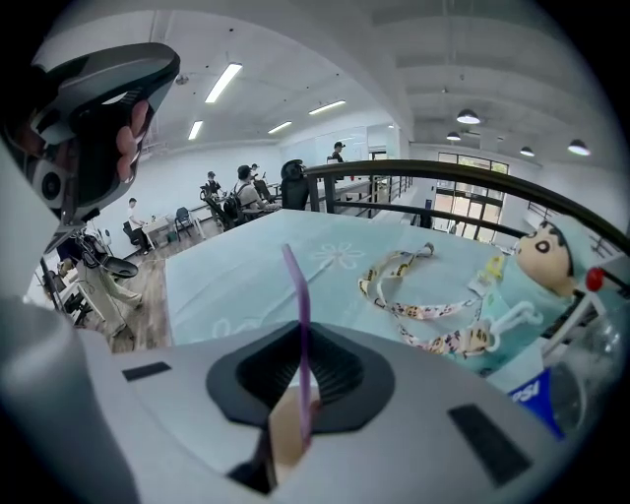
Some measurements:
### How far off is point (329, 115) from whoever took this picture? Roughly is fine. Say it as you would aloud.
four thousand fifty-one millimetres

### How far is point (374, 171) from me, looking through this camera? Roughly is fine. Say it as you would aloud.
six hundred eighty millimetres

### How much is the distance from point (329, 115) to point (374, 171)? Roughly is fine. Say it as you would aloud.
five thousand four hundred fifty-five millimetres

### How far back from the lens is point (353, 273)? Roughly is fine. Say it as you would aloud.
three hundred fifty-six millimetres

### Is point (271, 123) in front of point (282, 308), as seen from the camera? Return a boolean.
false

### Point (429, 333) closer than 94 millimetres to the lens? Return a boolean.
false

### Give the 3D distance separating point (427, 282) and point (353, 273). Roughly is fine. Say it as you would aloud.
one hundred seventy-six millimetres

